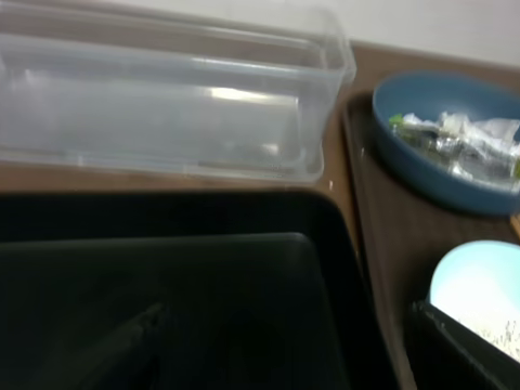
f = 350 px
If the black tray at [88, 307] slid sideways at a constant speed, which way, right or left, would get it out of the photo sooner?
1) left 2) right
1

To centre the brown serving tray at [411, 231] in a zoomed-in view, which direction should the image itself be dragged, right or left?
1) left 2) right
1

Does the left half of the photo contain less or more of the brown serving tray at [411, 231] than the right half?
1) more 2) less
2

